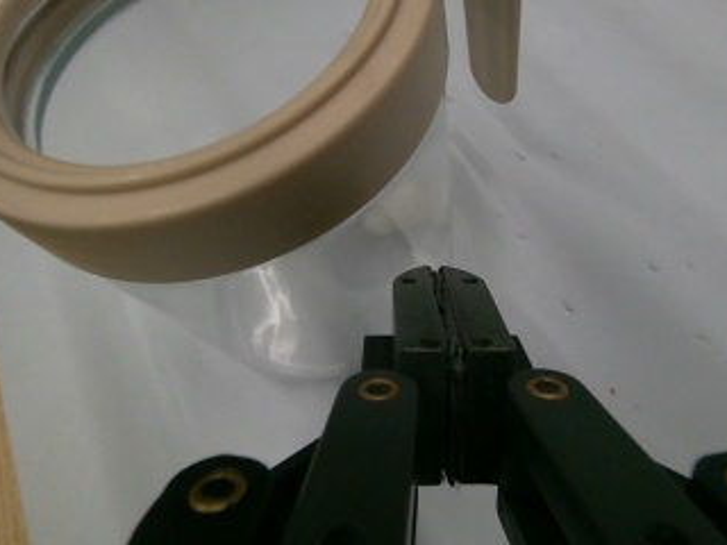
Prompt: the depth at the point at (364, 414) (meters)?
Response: It's 0.064m away.

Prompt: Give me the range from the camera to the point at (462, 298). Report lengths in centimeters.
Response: I'd say 9.0cm.

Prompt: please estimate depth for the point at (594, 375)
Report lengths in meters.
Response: About 0.129m.

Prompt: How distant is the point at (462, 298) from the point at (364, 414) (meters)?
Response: I'd say 0.034m.

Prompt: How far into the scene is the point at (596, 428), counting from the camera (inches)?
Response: Roughly 2.3in from the viewpoint.

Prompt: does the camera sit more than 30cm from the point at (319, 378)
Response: no

